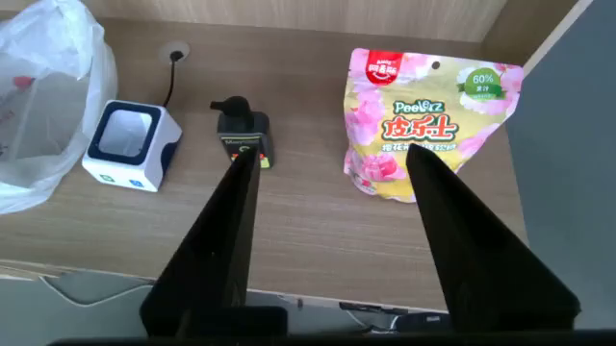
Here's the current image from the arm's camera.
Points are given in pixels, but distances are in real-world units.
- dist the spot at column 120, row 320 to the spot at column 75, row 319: 5.4 inches
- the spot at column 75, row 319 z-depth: 37.7 inches
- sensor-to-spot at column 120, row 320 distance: 37.7 inches
